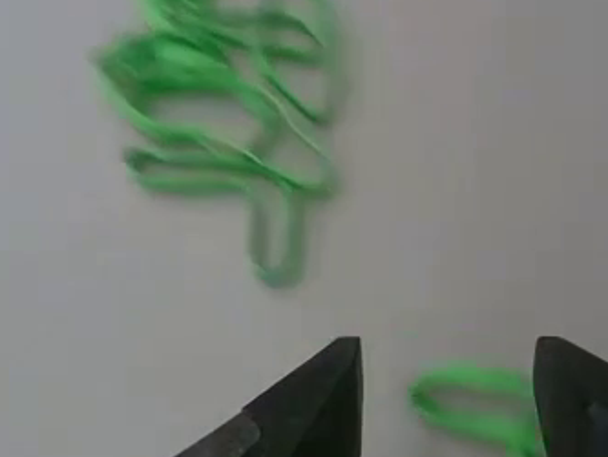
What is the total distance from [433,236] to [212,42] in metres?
0.109

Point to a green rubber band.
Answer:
[484, 426]

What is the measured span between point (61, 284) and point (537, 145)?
166 mm

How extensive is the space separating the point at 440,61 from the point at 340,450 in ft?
0.585

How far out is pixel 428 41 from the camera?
23.0 centimetres

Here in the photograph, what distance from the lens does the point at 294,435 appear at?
0.068 m

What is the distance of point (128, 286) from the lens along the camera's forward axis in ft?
0.637

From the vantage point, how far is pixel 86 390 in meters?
0.181

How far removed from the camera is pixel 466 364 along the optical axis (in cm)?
17.2

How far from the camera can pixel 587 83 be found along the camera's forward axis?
0.215 meters

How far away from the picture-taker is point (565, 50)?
0.732 feet

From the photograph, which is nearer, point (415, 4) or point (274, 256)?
point (274, 256)

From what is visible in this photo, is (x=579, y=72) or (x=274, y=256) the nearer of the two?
(x=274, y=256)

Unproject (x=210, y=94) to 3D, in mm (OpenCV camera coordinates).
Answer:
(-32, -48, 226)

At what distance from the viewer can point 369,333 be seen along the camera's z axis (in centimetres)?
18.0

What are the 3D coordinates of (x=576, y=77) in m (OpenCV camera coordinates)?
(0.104, -0.058, 0.217)

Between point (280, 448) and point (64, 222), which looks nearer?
point (280, 448)

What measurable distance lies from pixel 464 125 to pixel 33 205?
0.490 ft
